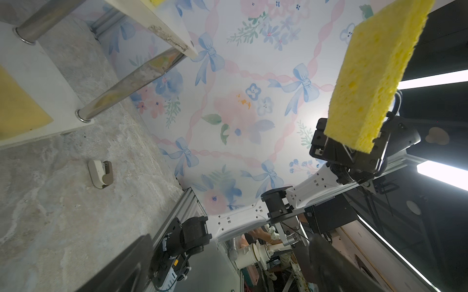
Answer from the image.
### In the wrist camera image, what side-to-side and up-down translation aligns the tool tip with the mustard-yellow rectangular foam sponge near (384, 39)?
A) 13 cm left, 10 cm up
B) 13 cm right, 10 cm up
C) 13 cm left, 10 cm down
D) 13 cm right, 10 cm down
B

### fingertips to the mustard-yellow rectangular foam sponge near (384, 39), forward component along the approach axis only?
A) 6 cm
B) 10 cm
B

